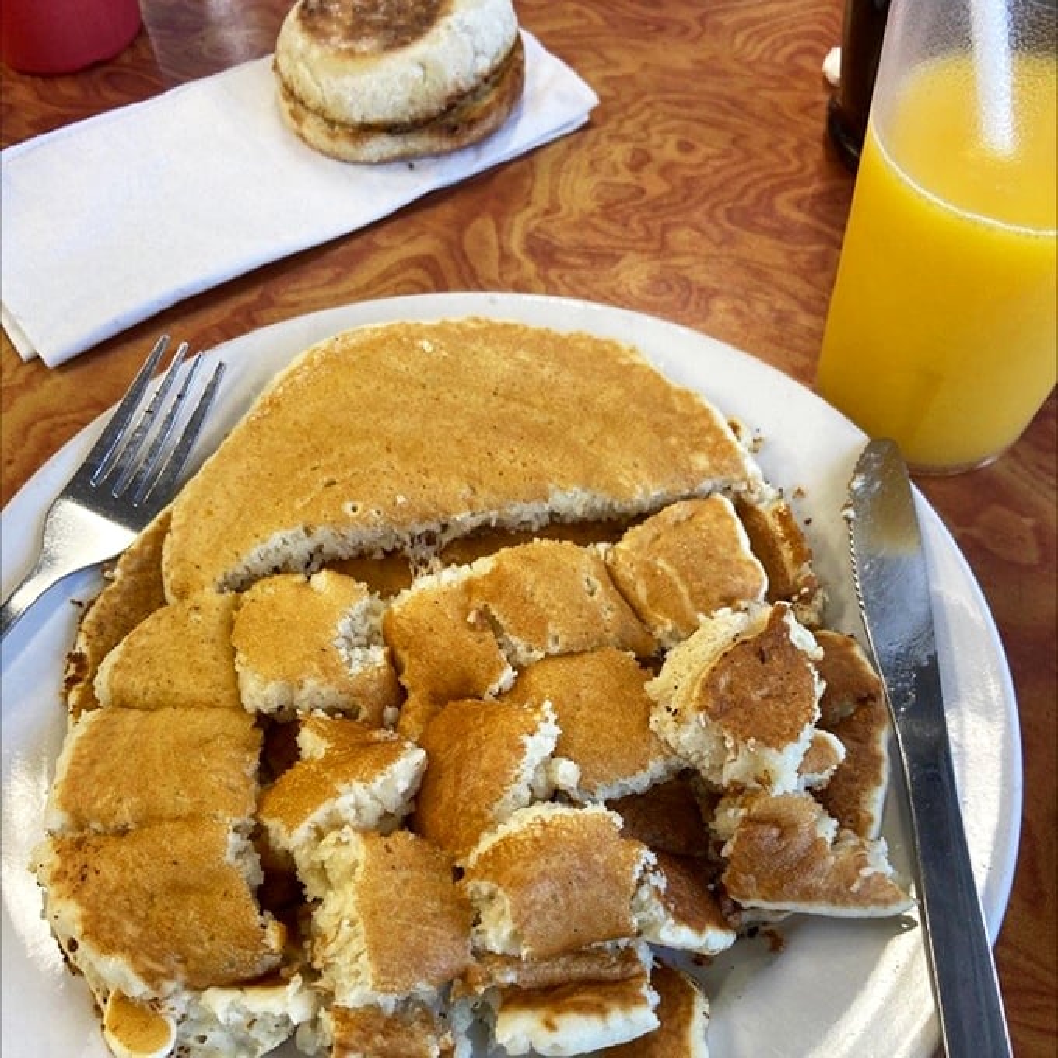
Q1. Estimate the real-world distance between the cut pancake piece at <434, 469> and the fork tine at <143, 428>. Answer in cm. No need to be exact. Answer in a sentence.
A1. I'd say 9 centimeters.

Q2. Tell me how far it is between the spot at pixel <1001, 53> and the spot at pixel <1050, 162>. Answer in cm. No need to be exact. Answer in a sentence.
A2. They're about 3 centimeters apart.

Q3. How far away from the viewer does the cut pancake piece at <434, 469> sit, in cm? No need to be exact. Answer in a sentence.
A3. I'd estimate 44 centimeters.

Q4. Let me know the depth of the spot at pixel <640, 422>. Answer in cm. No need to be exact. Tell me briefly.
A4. Around 45 centimeters.

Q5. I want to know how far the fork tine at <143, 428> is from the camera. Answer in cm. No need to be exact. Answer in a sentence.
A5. That's 46 centimeters.

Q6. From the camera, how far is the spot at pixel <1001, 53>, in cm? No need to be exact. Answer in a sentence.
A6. I'd estimate 40 centimeters.

